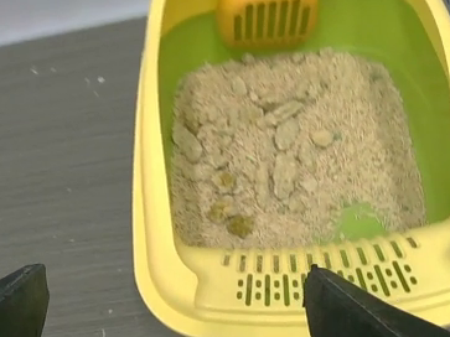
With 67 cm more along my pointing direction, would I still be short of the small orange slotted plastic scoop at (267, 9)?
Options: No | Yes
No
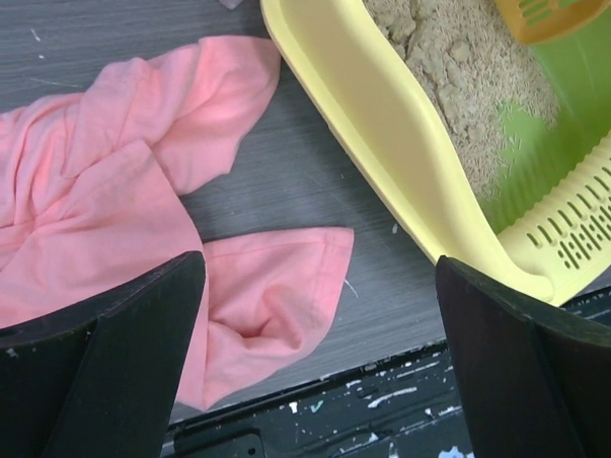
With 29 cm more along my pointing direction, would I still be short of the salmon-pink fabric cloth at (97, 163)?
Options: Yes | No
No
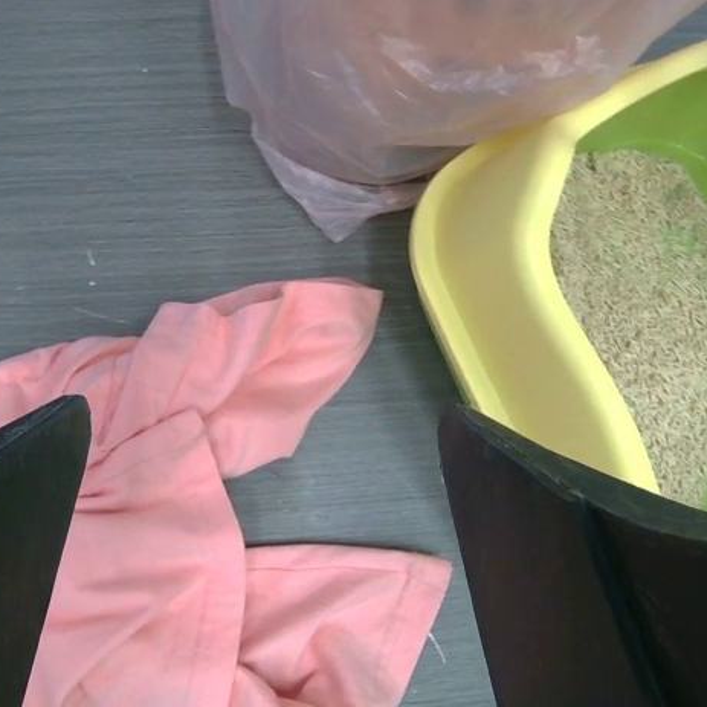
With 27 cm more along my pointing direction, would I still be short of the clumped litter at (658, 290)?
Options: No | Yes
No
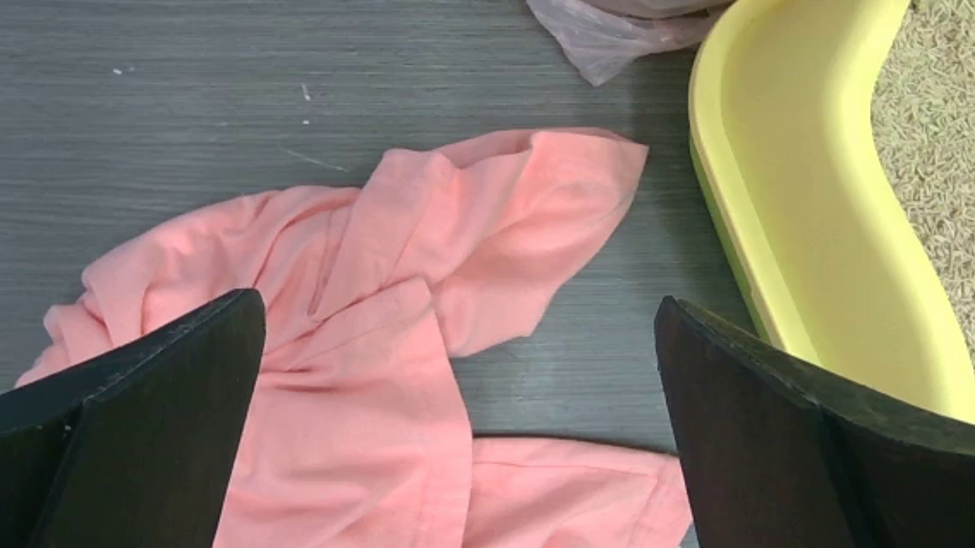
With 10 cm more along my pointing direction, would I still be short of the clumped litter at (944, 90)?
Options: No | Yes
Yes
